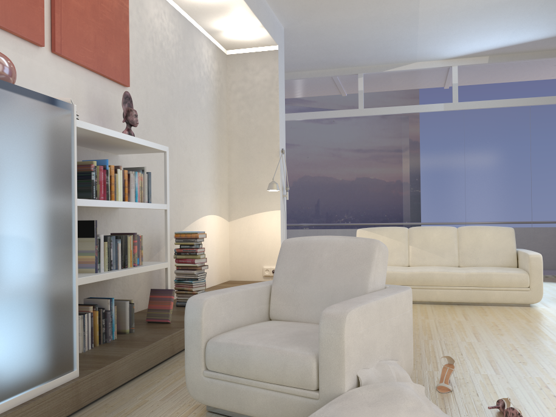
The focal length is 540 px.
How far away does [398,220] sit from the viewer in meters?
15.8

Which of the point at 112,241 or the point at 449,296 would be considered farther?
the point at 449,296

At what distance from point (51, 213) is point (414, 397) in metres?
1.84

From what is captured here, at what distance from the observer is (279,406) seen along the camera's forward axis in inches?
94.6

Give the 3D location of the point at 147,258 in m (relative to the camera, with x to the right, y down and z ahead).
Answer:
(-1.20, 0.46, 4.92)

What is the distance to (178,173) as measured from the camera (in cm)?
562

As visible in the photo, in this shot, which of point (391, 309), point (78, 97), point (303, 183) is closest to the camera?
point (391, 309)

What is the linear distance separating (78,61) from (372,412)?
3133mm

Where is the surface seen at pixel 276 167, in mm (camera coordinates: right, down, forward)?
(-24, -534, 7031)

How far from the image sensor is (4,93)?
7.44 ft

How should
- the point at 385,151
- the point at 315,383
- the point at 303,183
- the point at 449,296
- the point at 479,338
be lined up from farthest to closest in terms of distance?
the point at 385,151 → the point at 303,183 → the point at 449,296 → the point at 479,338 → the point at 315,383

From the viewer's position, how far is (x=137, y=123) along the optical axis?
413 cm

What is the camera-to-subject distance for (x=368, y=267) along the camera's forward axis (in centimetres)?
285

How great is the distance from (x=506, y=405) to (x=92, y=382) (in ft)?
6.81

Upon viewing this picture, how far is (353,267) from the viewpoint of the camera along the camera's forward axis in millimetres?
2889

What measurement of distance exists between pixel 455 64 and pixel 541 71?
1.75 meters

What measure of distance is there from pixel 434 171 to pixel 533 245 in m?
1.93

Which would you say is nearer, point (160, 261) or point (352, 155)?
point (160, 261)

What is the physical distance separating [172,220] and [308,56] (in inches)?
174

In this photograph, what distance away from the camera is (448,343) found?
4.11m

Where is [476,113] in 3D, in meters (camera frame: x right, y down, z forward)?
(3.25, -1.55, 8.94)

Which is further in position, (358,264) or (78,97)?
(78,97)

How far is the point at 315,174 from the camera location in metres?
14.6
